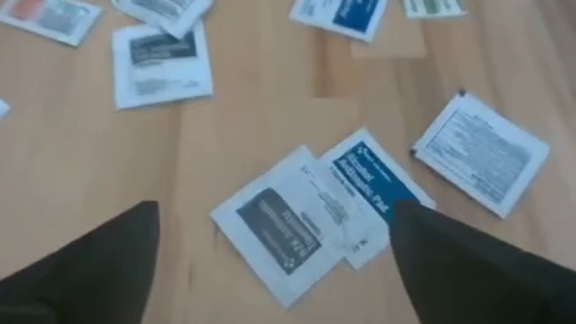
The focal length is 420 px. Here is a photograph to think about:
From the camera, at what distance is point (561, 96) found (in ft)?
0.753

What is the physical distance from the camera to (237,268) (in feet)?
0.595

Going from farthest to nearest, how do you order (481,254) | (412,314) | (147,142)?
(147,142) > (412,314) > (481,254)

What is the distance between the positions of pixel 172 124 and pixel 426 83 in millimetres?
136

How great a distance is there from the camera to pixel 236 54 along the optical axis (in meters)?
0.228

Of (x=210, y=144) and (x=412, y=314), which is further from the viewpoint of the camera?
(x=210, y=144)

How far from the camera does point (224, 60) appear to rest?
0.742 feet

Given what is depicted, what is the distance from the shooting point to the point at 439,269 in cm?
9.0

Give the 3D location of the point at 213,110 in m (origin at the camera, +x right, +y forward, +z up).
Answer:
(-0.039, 0.213, 0.027)

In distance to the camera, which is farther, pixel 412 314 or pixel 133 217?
pixel 412 314

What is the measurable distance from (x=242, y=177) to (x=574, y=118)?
170 millimetres

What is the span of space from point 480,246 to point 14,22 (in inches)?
10.56

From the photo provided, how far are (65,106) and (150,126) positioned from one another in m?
0.049

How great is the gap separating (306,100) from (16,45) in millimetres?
172

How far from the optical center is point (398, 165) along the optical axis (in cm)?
20.7

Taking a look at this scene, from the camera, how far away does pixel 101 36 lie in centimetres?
22.8

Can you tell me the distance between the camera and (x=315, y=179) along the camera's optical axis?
0.655 ft

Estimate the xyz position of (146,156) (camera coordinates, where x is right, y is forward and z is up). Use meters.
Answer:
(-0.071, 0.200, 0.003)

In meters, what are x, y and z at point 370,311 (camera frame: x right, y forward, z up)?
(0.033, 0.179, -0.062)

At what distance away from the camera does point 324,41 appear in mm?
236

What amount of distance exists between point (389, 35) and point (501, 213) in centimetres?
11.0

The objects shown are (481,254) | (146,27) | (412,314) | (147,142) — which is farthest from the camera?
(146,27)

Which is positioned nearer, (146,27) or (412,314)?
(412,314)
